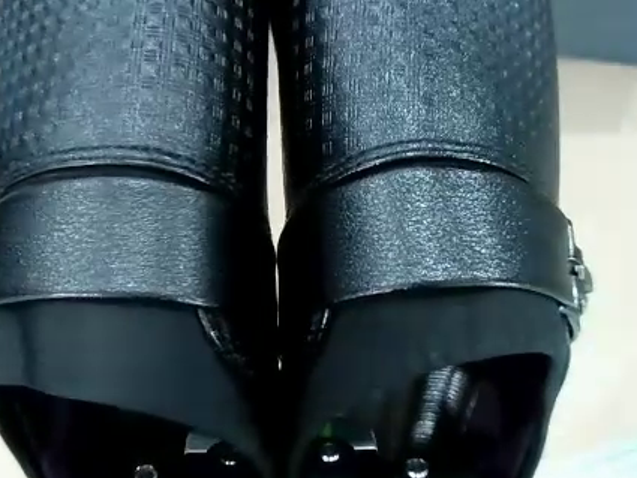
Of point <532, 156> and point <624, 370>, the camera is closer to point <532, 156>.
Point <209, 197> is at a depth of 10.4 centimeters.
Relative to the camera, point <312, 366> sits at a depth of 10.4 centimeters.
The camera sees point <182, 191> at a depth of 10.1 centimeters.
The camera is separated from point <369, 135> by 10.6 centimeters.
